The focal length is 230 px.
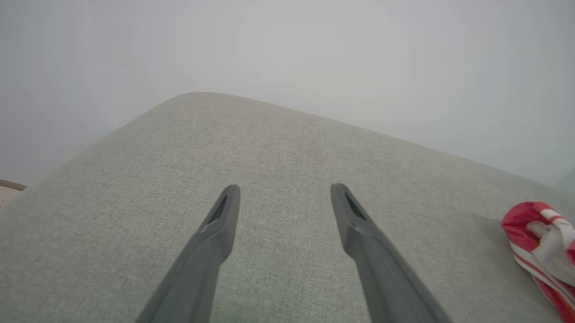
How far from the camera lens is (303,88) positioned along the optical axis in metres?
0.568

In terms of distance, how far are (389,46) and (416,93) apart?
13.2 cm

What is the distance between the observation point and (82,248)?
166 millimetres

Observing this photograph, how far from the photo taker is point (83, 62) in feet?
1.839

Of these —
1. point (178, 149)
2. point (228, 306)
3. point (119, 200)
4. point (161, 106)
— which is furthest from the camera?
point (161, 106)

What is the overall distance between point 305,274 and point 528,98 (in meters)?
0.678

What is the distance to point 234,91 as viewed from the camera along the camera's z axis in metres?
0.596

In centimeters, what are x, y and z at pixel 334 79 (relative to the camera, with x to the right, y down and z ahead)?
(11.3, -19.8, 54.4)

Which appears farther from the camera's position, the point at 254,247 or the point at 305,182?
the point at 305,182

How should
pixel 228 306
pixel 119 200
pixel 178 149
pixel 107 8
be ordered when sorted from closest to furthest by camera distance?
pixel 228 306, pixel 119 200, pixel 178 149, pixel 107 8

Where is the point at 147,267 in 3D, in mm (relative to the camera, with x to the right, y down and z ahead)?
(-103, 78, 166)

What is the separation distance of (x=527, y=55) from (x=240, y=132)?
0.620 meters

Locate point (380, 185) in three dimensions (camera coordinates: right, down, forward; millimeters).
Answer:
(108, 28, 268)

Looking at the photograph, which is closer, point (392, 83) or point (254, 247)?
point (254, 247)

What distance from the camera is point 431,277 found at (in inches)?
7.56

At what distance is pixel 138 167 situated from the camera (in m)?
0.238

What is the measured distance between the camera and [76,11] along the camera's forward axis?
50.0cm

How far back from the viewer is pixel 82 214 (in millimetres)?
187

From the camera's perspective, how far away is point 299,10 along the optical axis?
1.543ft

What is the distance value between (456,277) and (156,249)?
0.251m

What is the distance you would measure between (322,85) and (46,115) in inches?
26.64

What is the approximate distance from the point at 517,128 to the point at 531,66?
15.9 centimetres

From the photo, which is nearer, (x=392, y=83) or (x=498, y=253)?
(x=498, y=253)
